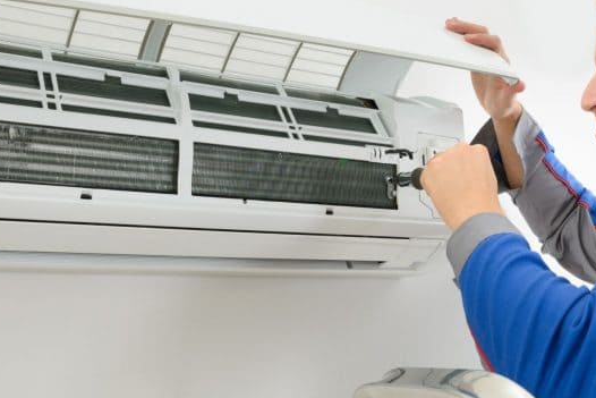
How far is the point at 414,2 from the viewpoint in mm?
1997

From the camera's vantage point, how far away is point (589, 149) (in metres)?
2.19

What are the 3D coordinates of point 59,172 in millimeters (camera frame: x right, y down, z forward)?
(-351, -39, 1280)

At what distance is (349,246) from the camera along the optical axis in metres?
1.59

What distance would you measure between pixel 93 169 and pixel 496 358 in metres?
0.65

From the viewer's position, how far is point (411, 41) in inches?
54.1

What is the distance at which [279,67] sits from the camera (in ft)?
5.17

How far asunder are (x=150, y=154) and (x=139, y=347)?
0.39 meters

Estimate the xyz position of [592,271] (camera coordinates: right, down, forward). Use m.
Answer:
(0.61, 0.15, 1.77)

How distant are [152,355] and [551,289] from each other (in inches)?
29.3

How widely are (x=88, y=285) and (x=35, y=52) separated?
41 cm

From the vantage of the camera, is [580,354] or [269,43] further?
[269,43]

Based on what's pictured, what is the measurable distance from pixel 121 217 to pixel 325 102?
1.57 feet

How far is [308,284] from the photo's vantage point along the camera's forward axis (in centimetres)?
174

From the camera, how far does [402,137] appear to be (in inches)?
63.4

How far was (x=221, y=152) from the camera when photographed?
1398 millimetres

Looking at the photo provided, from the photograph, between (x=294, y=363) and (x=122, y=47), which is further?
(x=294, y=363)

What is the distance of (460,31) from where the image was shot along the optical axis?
5.37 ft

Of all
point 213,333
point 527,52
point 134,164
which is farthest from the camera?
point 527,52

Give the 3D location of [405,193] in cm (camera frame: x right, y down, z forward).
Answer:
(20, -1, 157)

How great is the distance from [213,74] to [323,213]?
0.32 m

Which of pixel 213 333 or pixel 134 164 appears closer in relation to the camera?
pixel 134 164

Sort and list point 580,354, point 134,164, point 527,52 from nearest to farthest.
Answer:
1. point 580,354
2. point 134,164
3. point 527,52
